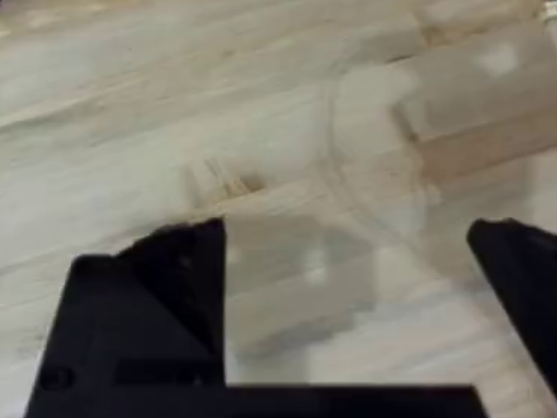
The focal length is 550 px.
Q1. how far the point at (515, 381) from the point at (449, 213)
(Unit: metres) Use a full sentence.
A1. The distance from the point at (515, 381) to the point at (449, 213) is 0.173 m.

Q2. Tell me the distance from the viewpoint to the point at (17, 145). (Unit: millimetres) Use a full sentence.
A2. The distance between the lens and the point at (17, 145) is 526 mm.

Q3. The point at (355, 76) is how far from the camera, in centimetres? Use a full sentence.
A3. The estimated depth of the point at (355, 76) from the camera is 57.5 cm.

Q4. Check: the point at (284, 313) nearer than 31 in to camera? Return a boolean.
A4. true

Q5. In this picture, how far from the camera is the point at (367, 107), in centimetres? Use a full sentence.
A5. Relative to the camera, the point at (367, 107) sits at a depth of 57.4 cm.

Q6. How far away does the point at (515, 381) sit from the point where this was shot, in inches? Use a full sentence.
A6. In this image, the depth of the point at (515, 381) is roughly 22.2 in.

